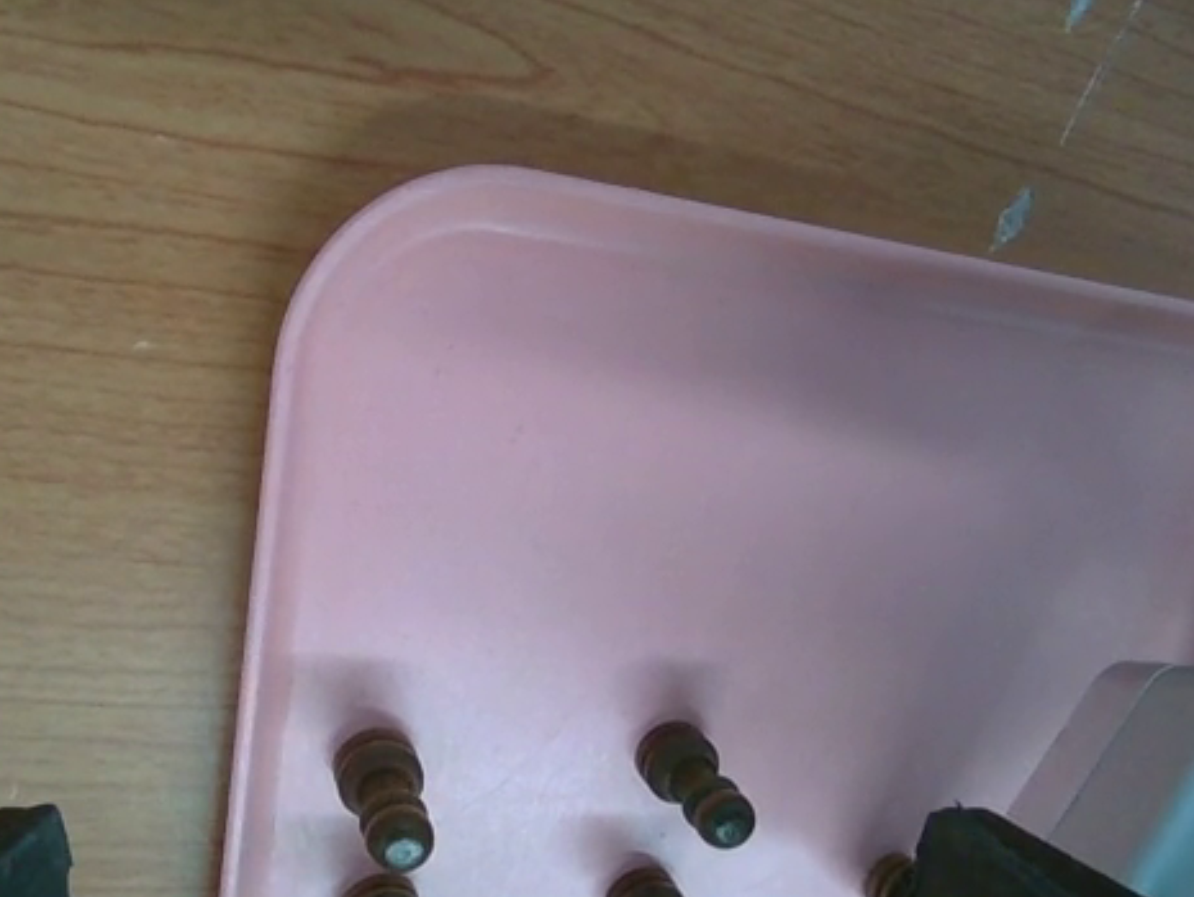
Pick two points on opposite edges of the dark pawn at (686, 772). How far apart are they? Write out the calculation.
Physical size ≈ 2.8 cm
Edge pixels: (651, 731), (744, 840)
Apparent size = √((744 − 651)² + (840 − 731)²) = 143 px
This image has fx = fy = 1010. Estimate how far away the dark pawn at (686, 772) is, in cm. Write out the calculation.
Distance = focal length × physical size / apparent size = 1010 × 2.8 / 143 = 19.8 cm
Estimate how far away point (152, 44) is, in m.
0.147
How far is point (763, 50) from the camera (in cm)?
17.1
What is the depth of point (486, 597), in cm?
18.4
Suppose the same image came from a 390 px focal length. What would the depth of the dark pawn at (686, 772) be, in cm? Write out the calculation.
Distance = focal length × physical size / apparent size = 390 × 2.8 / 143 = 7.6 cm
